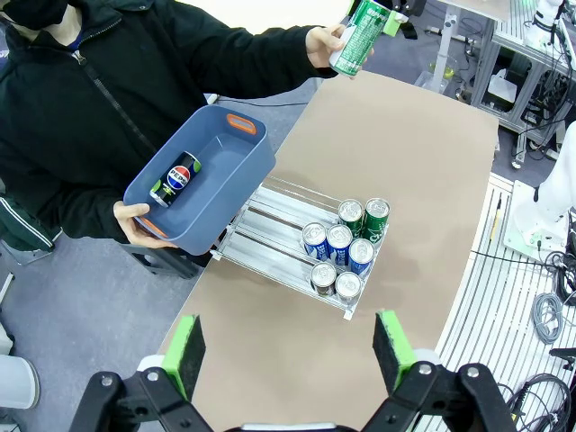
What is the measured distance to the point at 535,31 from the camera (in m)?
1.090

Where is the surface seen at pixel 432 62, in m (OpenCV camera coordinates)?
(1.116, -1.212, 2.155)

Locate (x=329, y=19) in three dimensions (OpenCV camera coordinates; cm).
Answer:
(17.1, -84.1, 118.6)

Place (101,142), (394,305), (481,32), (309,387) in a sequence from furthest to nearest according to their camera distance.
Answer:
1. (481,32)
2. (394,305)
3. (309,387)
4. (101,142)

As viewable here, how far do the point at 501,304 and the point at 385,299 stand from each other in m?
0.395

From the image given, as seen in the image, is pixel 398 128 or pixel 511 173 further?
pixel 511 173

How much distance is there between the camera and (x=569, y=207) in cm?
62.9

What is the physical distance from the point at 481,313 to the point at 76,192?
3.522 ft

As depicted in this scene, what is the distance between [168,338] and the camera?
0.755 meters

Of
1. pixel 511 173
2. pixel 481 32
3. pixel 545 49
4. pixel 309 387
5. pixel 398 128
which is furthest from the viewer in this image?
pixel 481 32

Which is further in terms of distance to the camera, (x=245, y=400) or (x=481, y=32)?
(x=481, y=32)

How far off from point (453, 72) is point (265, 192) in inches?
80.44

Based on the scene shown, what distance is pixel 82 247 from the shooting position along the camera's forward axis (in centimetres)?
197.4

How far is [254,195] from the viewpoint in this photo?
2.868 feet

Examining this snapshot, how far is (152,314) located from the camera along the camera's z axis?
170.8cm

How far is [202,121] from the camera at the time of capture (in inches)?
25.92

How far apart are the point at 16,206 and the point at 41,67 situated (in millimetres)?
1691

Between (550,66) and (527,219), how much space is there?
1075 millimetres

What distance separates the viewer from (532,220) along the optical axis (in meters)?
0.759

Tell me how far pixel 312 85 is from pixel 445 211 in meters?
1.778

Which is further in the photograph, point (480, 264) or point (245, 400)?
point (480, 264)

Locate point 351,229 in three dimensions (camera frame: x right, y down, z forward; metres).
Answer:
(0.134, 0.024, 0.692)

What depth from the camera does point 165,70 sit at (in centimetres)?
63.7
